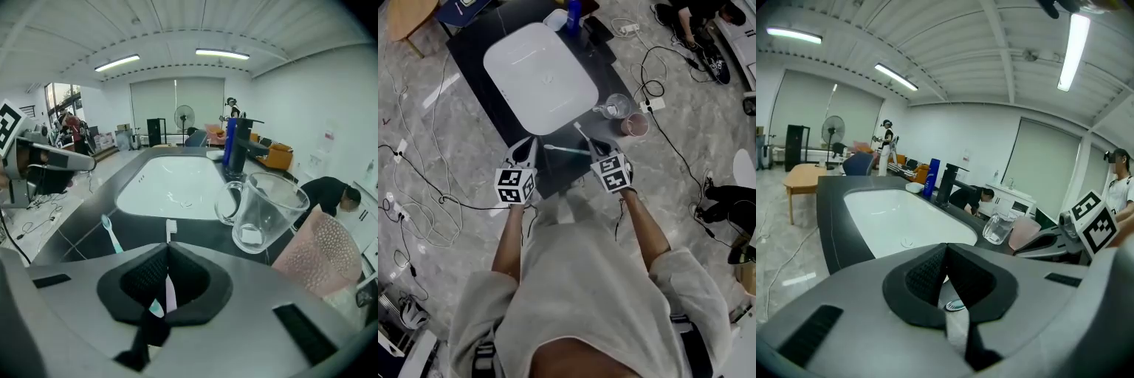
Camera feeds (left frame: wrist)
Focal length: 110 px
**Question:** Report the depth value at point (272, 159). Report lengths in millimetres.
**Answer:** Looks like 2163 millimetres.

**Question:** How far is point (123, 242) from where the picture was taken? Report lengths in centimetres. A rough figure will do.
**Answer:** Around 15 centimetres.

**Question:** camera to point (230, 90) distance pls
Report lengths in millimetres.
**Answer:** Maybe 3047 millimetres.

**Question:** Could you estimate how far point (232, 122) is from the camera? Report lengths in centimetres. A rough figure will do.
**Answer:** The depth is 37 centimetres.

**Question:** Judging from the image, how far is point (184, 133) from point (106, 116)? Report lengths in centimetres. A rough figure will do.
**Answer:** About 333 centimetres apart.

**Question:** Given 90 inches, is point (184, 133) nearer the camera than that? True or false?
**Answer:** false

